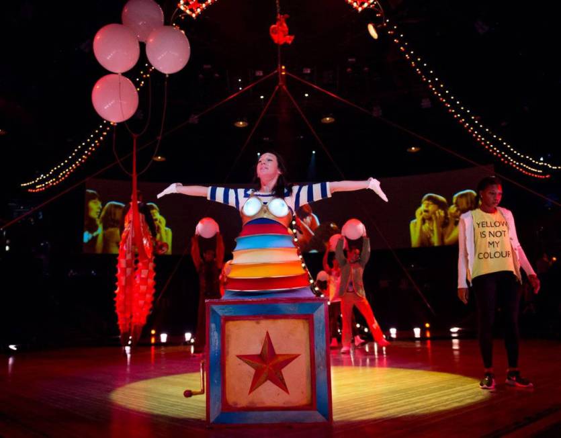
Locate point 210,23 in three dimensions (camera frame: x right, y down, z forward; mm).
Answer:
(-1281, -3590, 8859)

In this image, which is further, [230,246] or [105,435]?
[230,246]

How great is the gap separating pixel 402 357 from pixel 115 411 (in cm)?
383

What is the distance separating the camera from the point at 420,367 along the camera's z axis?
4680mm

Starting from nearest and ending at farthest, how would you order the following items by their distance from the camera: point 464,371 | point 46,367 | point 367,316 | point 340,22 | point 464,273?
1. point 464,273
2. point 464,371
3. point 46,367
4. point 367,316
5. point 340,22

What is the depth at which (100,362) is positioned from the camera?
19.3 feet

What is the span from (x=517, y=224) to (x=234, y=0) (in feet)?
25.4

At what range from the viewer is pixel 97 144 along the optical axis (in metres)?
7.41

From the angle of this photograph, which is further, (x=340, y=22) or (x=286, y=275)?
(x=340, y=22)

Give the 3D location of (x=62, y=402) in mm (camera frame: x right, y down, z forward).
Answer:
(-1429, 1202, 3172)

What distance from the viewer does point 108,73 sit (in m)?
8.29

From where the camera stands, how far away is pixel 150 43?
4.77m

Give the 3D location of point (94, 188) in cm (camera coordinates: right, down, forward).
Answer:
(-431, -71, 1120)

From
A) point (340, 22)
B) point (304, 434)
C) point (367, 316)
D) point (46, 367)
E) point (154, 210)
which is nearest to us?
point (304, 434)

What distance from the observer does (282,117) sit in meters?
11.3

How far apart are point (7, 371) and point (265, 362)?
3826 mm

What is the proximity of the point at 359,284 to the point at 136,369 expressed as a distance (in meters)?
2.93

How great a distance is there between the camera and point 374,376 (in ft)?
13.6

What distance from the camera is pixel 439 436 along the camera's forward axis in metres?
2.12

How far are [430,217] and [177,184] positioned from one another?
9449 mm

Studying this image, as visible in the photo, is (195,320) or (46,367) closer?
(46,367)

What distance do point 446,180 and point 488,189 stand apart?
8317mm

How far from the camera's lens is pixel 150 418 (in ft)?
8.48
